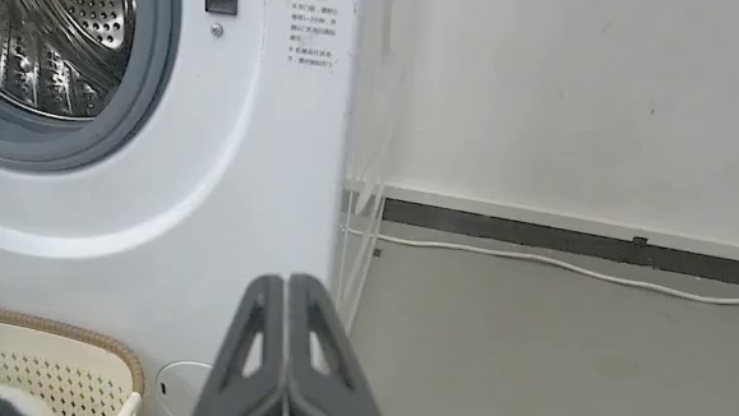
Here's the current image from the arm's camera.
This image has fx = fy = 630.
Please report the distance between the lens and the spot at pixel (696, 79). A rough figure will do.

Approx. 91 cm

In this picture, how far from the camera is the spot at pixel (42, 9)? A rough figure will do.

Approx. 51 cm

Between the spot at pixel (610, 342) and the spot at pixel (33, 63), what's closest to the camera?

The spot at pixel (33, 63)

